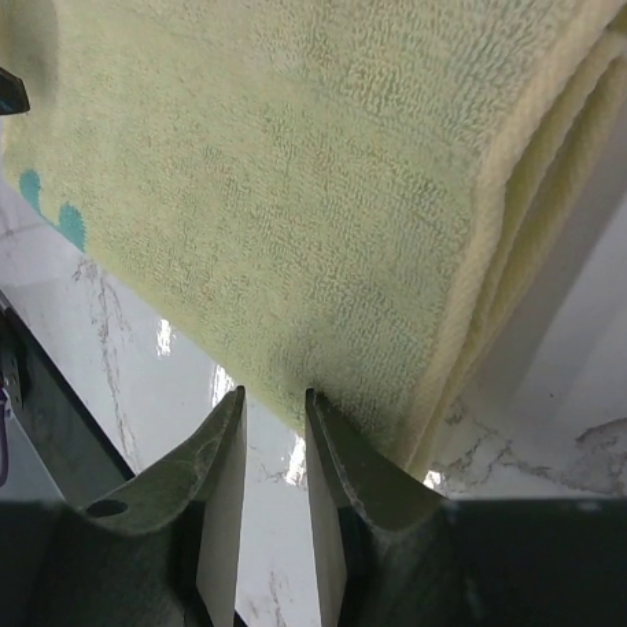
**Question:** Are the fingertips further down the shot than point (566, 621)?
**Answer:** No.

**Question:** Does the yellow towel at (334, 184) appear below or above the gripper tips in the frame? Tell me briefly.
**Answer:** In the frame, the yellow towel at (334, 184) is above the gripper tips.

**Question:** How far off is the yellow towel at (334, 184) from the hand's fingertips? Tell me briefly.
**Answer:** Close to 6.1 cm.

